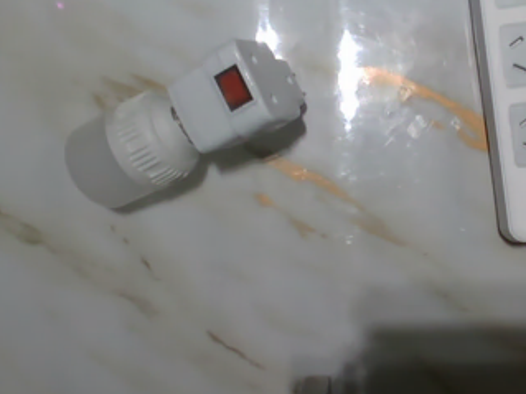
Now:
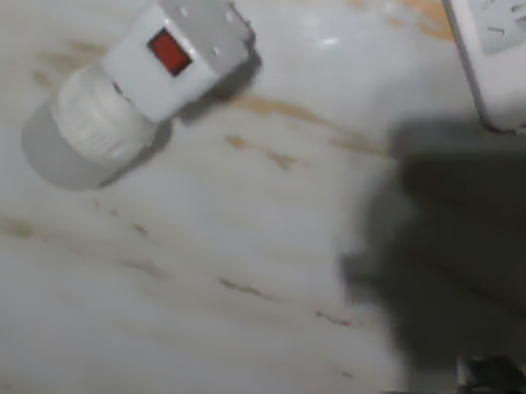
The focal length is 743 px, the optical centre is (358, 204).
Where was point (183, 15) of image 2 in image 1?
[253, 62]
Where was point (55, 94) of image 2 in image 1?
[109, 112]
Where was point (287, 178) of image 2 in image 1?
[302, 246]
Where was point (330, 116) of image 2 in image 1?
[357, 195]
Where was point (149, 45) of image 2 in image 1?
[215, 78]
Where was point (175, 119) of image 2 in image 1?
[213, 163]
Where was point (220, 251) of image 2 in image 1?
[217, 303]
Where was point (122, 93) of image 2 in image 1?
[177, 119]
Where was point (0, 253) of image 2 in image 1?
[4, 255]
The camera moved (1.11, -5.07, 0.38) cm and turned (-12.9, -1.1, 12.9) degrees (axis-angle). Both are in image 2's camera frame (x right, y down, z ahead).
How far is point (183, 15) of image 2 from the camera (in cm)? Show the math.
In image 1: (253, 62)
Lens distortion: small
Without the rotation = (253, 62) rotated by (12.9, 1.1, -12.9) degrees = (210, -92)
Shift in y = -92 − 15 = -107 px
Pixels from centre = -92 − 204 = -296 px
Depth = (focal length × move down − pixels from centre × move ahead) ÷ shift = (743 × (-5.07) − (-296) × 0.38) ÷ (-107) = (-3767.01 − (-112.48)) ÷ (-107) = -3654.53 ÷ (-107) = 34.2 cm
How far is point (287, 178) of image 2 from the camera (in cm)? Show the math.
In image 1: (302, 246)
Lens distortion: small
Without the rotation = (302, 246) rotated by (12.9, 1.1, -12.9) degrees = (308, 89)
Shift in y = 89 − 178 = -89 px
Pixels from centre = 89 − 204 = -115 px
Depth = (focal length × move down − pixels from centre × move ahead) ÷ shift = (743 × (-5.07) − (-115) × 0.38) ÷ (-89) = (-3767.01 − (-43.7)) ÷ (-89) = -3723.31 ÷ (-89) = 41.8 cm
